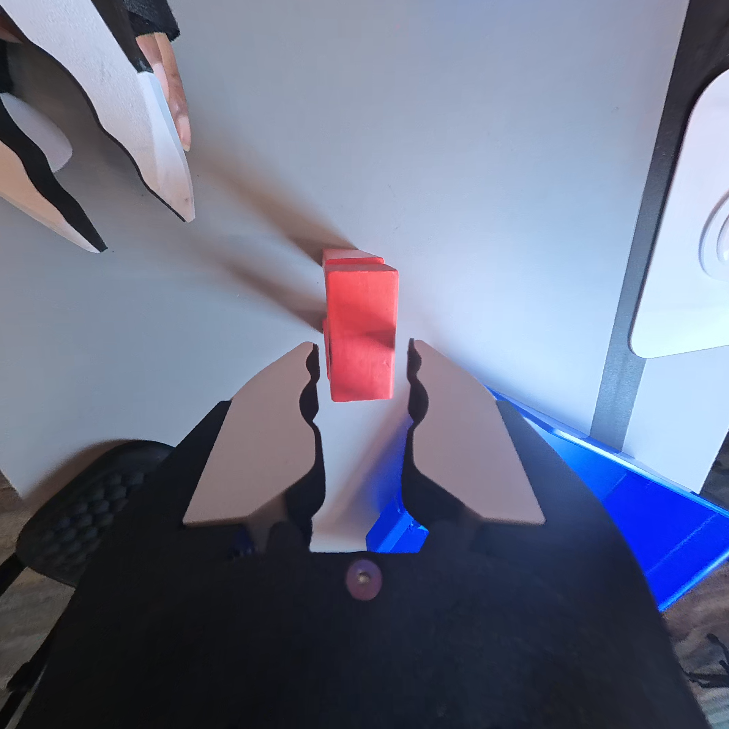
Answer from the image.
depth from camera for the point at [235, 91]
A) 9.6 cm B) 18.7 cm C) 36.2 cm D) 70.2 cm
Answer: B) 18.7 cm
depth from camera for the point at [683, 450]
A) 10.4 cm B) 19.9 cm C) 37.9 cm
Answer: C) 37.9 cm
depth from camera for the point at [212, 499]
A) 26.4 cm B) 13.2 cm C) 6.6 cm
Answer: C) 6.6 cm
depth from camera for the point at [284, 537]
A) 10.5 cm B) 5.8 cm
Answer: B) 5.8 cm
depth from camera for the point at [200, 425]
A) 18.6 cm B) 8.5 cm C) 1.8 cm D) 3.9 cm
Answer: B) 8.5 cm
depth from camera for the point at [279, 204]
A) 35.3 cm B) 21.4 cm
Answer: B) 21.4 cm
